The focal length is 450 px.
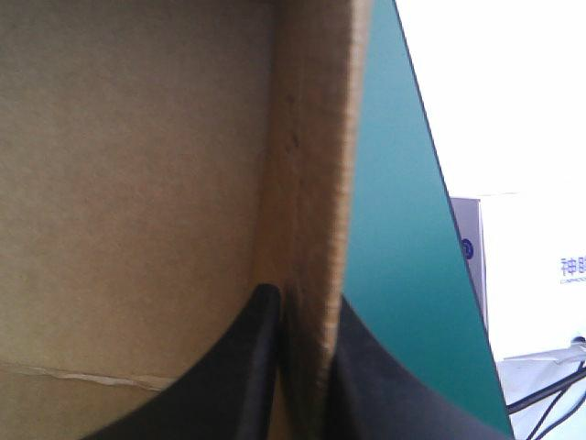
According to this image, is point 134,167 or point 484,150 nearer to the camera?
point 134,167

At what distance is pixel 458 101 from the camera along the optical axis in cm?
36.6

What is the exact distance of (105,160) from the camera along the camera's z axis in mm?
174

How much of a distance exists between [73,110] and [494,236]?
275mm

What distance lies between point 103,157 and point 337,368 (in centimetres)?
13.1

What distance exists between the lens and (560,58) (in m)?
0.384

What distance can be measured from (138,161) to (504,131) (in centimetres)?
31.0

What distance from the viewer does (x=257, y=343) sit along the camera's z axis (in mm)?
88

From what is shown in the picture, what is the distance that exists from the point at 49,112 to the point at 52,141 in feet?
0.036

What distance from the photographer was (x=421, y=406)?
2.69 inches

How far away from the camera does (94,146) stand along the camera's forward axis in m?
0.173

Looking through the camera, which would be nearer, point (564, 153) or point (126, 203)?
point (126, 203)

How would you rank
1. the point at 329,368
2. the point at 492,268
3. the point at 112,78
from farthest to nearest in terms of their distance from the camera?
the point at 492,268, the point at 112,78, the point at 329,368

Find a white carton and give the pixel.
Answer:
[531, 266]

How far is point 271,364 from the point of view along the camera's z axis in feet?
0.314

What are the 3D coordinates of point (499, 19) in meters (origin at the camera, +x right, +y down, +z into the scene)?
(0.168, -0.145, 0.371)

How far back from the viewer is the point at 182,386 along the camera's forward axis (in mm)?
73

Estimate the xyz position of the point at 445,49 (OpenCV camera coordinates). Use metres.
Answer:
(0.122, -0.119, 0.362)
